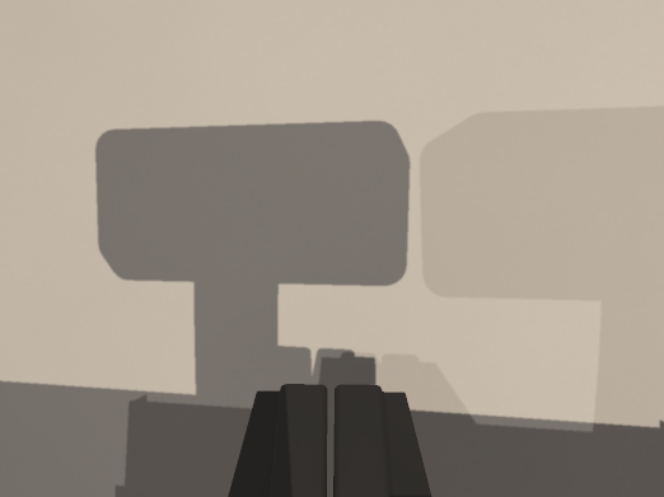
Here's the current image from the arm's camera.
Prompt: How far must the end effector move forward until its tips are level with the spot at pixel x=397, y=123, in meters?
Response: Approx. 0.043 meters

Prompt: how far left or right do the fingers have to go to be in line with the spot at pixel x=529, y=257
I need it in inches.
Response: Right: 1.3 inches

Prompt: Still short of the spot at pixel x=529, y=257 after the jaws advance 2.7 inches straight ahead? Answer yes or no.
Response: No

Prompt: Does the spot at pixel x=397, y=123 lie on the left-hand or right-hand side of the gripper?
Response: Right

